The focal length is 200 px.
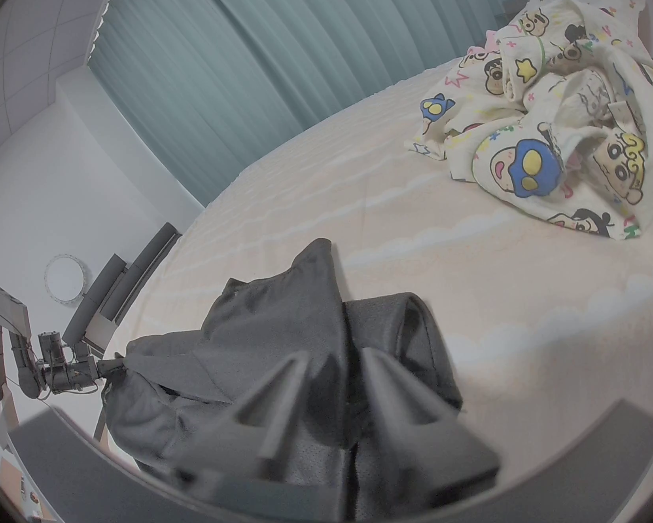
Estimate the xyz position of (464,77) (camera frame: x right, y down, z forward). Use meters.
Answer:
(0.134, -0.175, 0.127)

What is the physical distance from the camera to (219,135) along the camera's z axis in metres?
1.49

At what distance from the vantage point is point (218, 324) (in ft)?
0.65

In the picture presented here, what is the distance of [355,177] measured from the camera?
25.9 centimetres

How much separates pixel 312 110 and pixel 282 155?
776 mm

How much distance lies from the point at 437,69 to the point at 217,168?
2.02 metres

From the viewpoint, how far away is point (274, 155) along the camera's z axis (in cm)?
91.8

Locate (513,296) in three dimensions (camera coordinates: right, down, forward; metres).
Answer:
(0.096, 0.020, 0.082)

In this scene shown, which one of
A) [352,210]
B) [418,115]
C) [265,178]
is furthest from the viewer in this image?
[265,178]

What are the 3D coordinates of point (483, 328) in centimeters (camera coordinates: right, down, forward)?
(7.7, 3.5, 8.4)

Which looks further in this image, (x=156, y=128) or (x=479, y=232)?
(x=156, y=128)

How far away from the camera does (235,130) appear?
1.43 meters

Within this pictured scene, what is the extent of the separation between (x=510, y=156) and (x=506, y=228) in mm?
45

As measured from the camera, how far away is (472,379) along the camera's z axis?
0.244 feet

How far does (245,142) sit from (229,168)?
38.9cm

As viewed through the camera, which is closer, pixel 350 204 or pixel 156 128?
pixel 350 204

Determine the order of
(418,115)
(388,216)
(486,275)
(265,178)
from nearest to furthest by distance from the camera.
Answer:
(486,275) < (388,216) < (418,115) < (265,178)

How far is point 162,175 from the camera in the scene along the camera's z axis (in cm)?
183.4

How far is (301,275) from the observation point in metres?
0.18

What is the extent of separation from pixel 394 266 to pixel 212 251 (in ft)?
1.33

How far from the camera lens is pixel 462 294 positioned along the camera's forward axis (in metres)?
0.10

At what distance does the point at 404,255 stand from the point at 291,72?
1542 millimetres
